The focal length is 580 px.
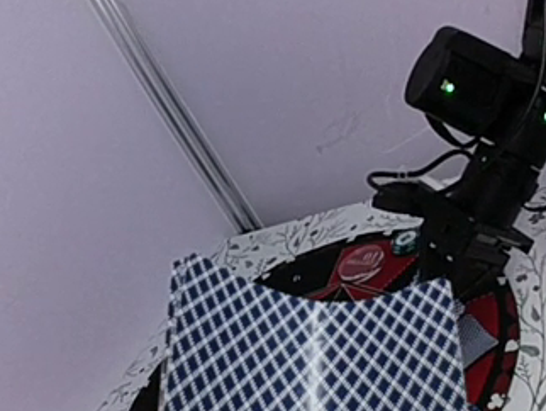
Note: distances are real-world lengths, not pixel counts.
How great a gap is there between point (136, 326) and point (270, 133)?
372mm

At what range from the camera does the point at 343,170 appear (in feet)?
3.024

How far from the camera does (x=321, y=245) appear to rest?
0.806 metres

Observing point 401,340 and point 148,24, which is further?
point 148,24

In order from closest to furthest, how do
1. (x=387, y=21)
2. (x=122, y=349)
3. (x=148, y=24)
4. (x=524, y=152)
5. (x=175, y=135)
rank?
1. (x=524, y=152)
2. (x=387, y=21)
3. (x=122, y=349)
4. (x=148, y=24)
5. (x=175, y=135)

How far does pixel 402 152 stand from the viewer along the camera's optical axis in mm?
858

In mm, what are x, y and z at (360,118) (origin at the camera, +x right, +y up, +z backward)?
(130, 131, -855)

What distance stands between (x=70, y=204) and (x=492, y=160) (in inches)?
23.29

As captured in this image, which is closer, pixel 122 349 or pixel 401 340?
pixel 401 340

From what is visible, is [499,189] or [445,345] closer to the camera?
[445,345]

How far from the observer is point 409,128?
0.830m

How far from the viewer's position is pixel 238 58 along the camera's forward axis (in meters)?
0.880

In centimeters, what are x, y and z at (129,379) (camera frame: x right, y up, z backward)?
(-20.2, -24.1, -76.9)

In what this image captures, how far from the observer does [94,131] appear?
0.851m

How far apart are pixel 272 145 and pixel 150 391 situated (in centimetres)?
44.2

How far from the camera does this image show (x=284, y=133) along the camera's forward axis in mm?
925

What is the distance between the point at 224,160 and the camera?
100.6 centimetres

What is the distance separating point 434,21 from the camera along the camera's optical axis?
0.725 m

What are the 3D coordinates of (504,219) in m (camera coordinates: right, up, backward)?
(0.178, -0.011, -0.422)

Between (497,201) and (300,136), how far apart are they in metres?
0.526

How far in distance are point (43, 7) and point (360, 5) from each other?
1.568 ft

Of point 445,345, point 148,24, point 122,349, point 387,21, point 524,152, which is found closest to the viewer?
point 445,345

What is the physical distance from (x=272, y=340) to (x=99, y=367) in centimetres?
72.6
